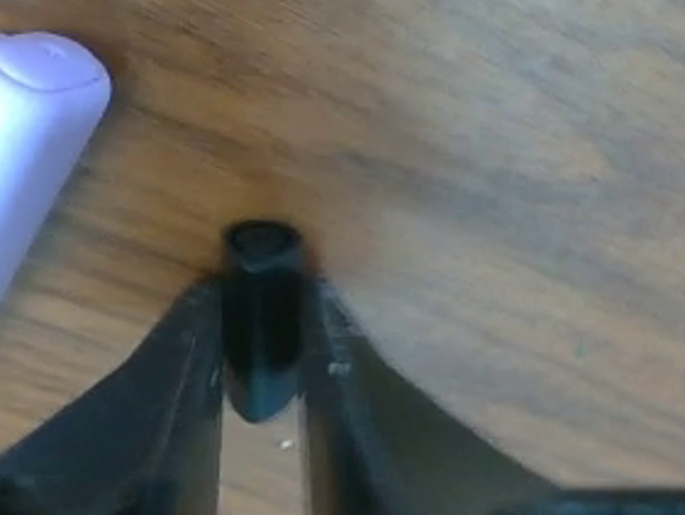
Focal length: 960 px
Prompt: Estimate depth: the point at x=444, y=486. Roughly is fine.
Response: Close to 7 centimetres.

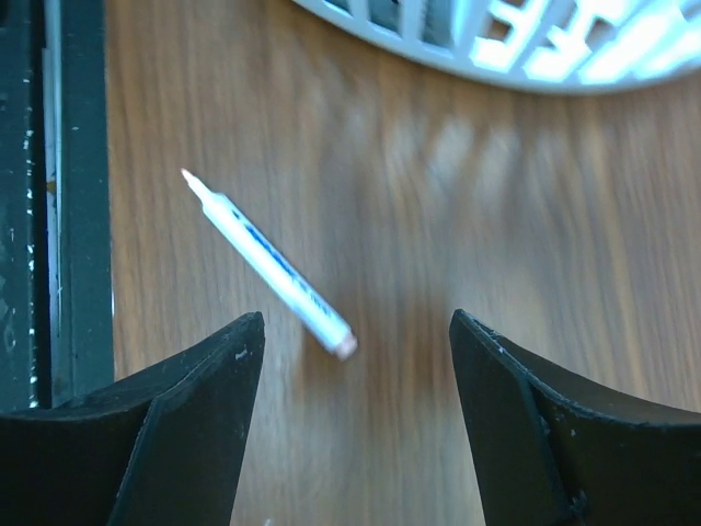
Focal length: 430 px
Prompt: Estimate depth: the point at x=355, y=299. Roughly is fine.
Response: Close to 20 centimetres.

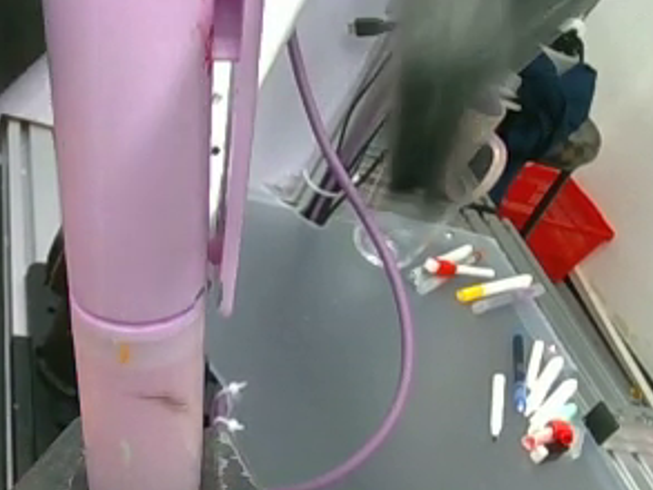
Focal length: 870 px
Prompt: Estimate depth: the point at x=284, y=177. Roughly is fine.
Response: Close to 85 centimetres.

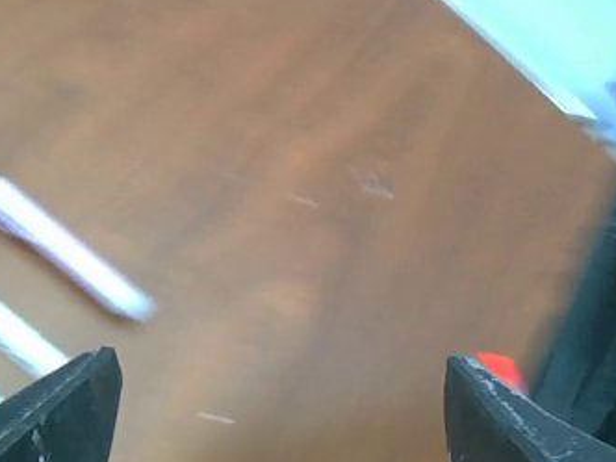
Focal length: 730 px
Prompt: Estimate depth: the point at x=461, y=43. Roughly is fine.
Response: Close to 65 centimetres.

